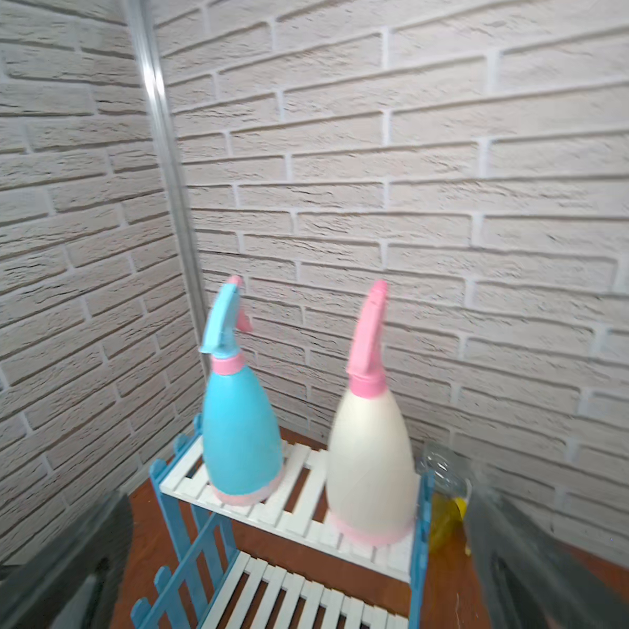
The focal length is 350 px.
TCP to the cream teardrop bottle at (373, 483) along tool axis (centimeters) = 15.6
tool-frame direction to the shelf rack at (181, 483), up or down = down
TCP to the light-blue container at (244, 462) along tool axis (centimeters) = 19.2
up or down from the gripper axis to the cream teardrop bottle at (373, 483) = down
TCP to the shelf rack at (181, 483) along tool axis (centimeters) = 22.0
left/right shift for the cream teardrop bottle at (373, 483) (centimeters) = right: 6.3
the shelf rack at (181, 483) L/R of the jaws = left
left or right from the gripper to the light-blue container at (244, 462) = left
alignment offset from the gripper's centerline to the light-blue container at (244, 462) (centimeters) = left: 6.0; down: 20.1
